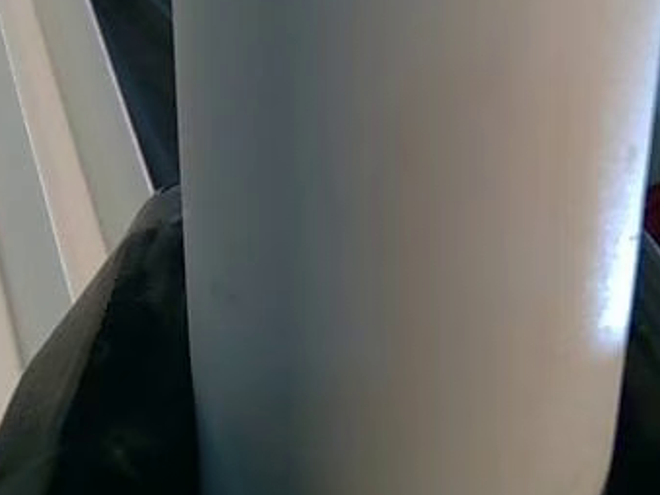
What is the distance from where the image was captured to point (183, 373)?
6.4cm

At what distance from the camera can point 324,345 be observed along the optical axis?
56 millimetres

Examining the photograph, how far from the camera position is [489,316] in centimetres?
5.5

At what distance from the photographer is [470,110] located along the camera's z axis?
0.173ft

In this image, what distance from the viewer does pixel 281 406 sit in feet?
0.19

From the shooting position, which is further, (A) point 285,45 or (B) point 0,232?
(B) point 0,232

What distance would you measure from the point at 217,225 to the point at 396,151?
0.047 ft

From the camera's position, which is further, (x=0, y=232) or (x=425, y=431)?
(x=0, y=232)

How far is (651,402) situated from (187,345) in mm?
36

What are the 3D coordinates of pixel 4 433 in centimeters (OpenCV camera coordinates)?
(-2.5, 1.4, 6.2)

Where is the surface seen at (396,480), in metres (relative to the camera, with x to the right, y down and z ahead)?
(0.004, 0.016, 0.056)

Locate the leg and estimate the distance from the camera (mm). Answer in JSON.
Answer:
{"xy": [413, 152], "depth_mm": 53}

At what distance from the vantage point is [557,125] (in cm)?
5.4

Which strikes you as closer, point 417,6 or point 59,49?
point 417,6

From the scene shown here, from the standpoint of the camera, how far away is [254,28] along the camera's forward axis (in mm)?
54

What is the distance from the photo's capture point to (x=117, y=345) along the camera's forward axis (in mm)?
64
